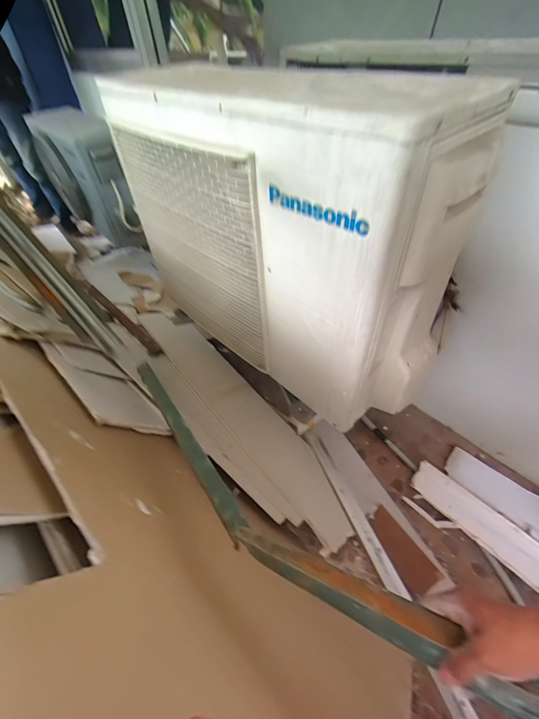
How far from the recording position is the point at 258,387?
1.261 meters

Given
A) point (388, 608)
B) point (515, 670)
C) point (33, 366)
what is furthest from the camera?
point (33, 366)

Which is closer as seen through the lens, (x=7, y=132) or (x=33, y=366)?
(x=33, y=366)

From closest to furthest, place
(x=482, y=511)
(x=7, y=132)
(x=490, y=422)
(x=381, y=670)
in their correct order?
(x=381, y=670), (x=482, y=511), (x=490, y=422), (x=7, y=132)

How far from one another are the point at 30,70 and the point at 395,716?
289.0 cm

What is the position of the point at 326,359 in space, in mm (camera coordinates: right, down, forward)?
(124, -2, 696)

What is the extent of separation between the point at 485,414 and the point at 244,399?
0.791 meters

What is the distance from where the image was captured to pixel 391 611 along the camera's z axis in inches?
16.54

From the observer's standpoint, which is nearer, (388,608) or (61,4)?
(388,608)

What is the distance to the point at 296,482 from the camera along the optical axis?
3.183 ft

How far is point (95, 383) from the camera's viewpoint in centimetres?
93.8

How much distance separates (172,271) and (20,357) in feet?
1.561

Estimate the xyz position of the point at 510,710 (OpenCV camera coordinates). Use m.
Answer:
(0.257, 0.373, 0.363)

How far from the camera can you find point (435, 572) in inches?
33.95

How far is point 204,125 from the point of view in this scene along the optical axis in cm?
55.0

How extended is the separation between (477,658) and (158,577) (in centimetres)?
39.6

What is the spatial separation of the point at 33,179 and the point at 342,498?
256.4 centimetres

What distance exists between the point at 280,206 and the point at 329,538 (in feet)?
2.680

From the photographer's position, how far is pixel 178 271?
38.37 inches

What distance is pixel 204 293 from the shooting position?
36.07 inches

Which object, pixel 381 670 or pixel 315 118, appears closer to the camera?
pixel 315 118

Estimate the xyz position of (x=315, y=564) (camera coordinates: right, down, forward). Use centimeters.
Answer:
(6.6, 29.1, 47.3)

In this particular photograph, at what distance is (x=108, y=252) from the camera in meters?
1.999
